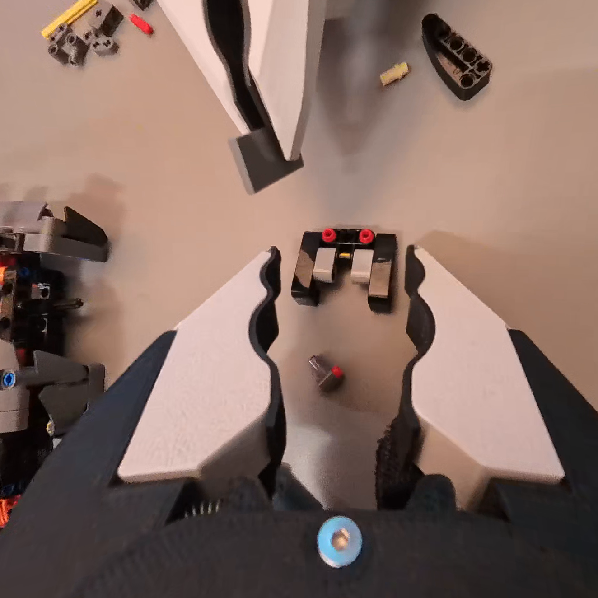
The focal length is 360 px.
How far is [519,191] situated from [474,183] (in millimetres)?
18

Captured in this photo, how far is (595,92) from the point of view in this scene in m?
0.127

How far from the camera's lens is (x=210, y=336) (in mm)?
93

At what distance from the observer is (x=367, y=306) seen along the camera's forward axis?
152 mm

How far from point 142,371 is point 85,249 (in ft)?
0.432

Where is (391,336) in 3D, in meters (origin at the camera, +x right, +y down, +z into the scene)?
(0.040, 0.015, 0.147)

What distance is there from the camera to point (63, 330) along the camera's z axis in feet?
0.681

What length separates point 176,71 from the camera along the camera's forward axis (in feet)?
0.659

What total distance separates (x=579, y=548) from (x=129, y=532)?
0.214ft

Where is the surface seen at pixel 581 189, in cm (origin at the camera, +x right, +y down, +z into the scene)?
(11.0, -4.3, 12.6)

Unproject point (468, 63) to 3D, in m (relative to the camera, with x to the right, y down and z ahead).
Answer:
(0.070, -0.097, 0.138)

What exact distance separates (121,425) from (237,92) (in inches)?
3.65

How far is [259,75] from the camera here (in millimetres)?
102

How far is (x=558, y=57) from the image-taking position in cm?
13.3

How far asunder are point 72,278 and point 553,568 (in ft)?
0.749

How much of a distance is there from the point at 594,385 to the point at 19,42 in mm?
360

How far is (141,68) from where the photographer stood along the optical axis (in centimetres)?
20.9

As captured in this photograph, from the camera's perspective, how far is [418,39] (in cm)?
15.5
